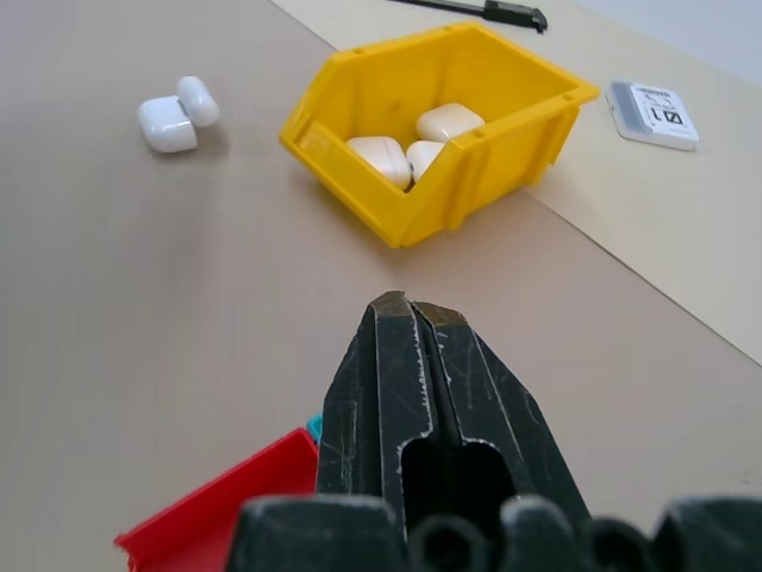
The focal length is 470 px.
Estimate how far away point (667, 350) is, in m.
0.265
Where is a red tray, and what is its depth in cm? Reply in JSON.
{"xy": [186, 539], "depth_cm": 17.1}
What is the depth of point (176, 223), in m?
0.281
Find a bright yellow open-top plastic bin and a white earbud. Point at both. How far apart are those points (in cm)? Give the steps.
Bright yellow open-top plastic bin: pixel (372, 89), depth ~ 31.7 cm
White earbud: pixel (168, 118), depth ~ 31.4 cm
Offset in the image plane ~ 13.8 cm
Depth offset = 31.7 - 31.4 = 0.3 cm
Total distance = sqrt(offset in the image plane**2 + depth offset**2) = sqrt(13.8**2 + 0.3**2) = 13.8 cm
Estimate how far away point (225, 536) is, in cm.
17.3
